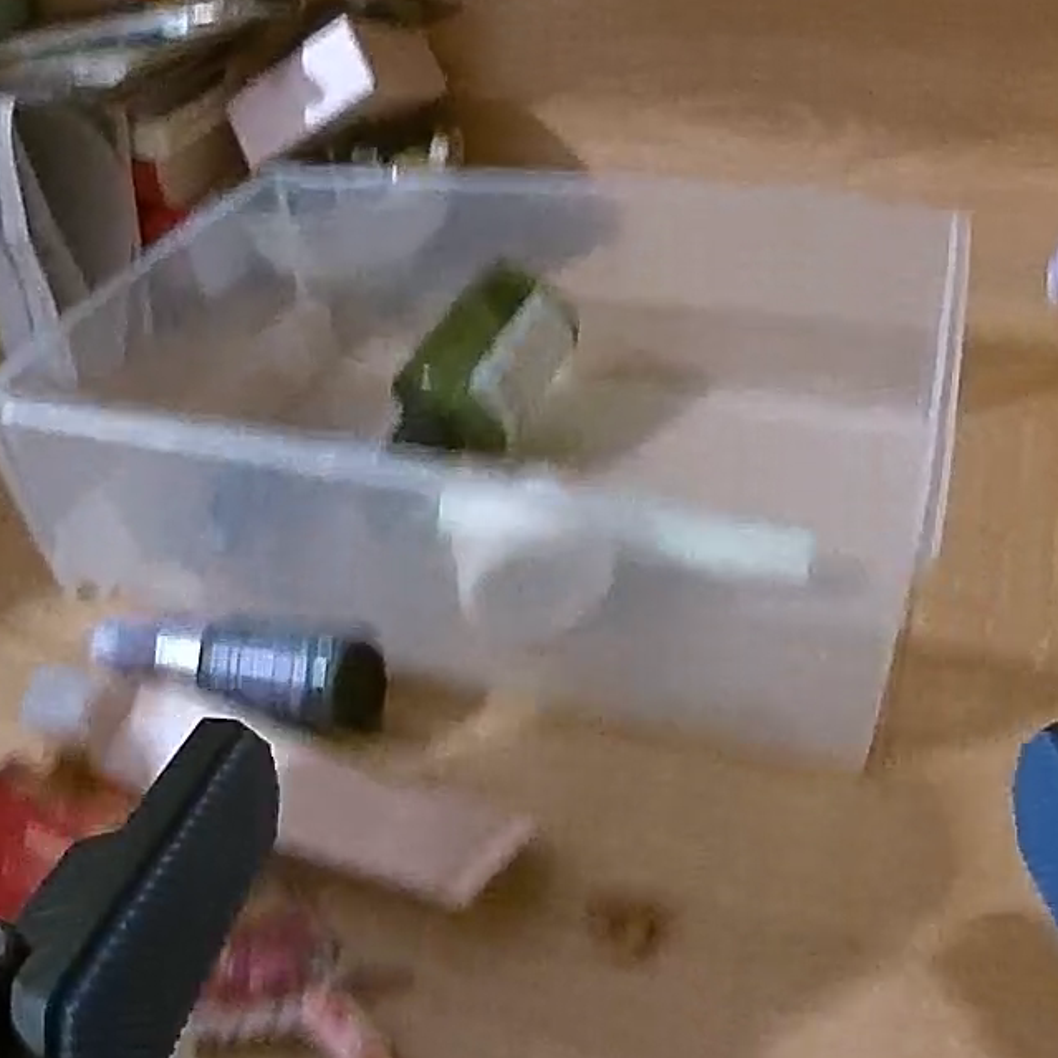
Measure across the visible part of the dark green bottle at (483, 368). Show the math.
Real span ≈ 4.2 cm
Endpoints: (427, 336), (541, 402)
Span in pixels = √((541 − 427)² + (402 − 336)²) = 132 px
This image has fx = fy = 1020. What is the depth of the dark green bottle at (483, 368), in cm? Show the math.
Distance = focal length × real span ÷ span in pixels = 1020 × 4.2 ÷ 132 = 32.5 cm
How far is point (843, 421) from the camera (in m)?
0.339
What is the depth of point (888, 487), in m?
0.311
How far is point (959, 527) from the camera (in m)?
0.294
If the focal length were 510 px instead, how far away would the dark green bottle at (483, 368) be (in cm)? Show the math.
Distance = focal length × real span ÷ span in pixels = 510 × 4.2 ÷ 132 = 16.2 cm
